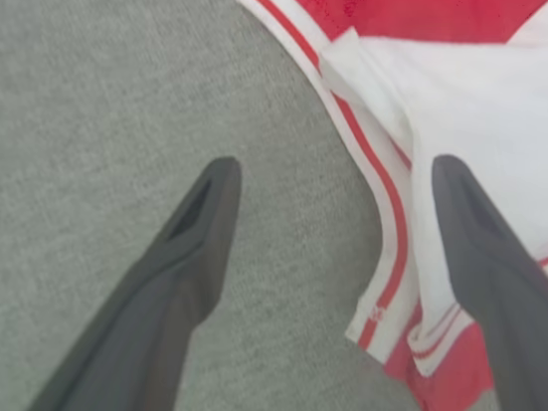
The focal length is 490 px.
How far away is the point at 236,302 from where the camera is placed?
17.7cm

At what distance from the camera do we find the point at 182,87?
0.596 feet

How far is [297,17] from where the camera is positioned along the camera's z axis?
0.572ft

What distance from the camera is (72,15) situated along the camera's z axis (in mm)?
188

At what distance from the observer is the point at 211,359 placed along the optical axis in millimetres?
177

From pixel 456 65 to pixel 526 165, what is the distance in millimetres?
43

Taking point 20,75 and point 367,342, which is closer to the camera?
point 367,342

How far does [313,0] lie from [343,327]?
11.9 centimetres

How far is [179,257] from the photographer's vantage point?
0.085 meters

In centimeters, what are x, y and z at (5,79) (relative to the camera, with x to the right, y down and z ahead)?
(-9.7, -4.7, 18.9)

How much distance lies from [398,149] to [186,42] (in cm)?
8.8

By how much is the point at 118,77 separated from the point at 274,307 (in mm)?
100

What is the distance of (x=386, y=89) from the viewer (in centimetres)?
15.7

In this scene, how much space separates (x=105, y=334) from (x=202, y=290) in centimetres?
1.9

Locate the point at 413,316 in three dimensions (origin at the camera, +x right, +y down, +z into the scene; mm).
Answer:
(46, 36, 160)

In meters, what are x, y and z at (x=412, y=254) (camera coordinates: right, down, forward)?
(0.046, 0.016, 0.159)

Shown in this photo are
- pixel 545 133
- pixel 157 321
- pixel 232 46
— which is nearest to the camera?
pixel 157 321

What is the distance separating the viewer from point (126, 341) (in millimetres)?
74

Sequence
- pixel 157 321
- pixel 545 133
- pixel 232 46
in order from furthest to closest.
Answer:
pixel 232 46
pixel 545 133
pixel 157 321

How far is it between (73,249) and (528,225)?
0.156 m

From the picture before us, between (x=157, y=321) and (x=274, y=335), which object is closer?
(x=157, y=321)

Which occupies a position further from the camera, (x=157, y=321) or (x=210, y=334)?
(x=210, y=334)

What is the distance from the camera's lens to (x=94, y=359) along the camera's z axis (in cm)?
7.1
